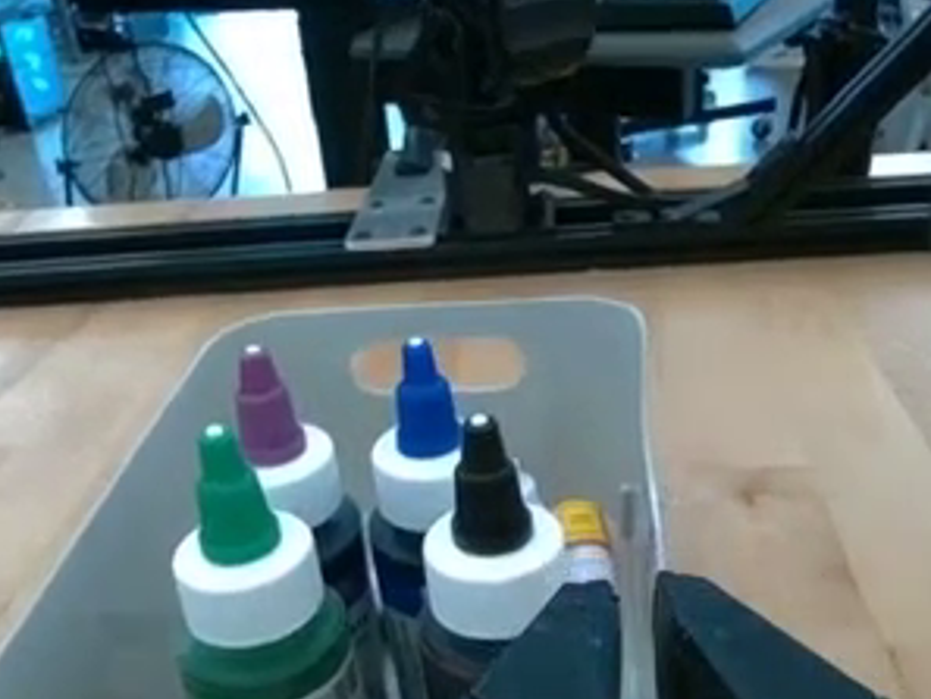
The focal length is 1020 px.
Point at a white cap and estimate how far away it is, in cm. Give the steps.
Pixel: (252, 603)
Endpoints: (182, 599), (317, 568)
Apparent span = sqrt((317 - 182)**2 + (599 - 568)**2) = 139 px
Actual span ~ 2.5 cm
Distance from the camera = focal length * actual span / apparent span = 1020 * 2.5 / 139 = 18.3 cm
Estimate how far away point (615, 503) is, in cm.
32.8
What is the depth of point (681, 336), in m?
0.479
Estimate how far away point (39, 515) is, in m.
0.388
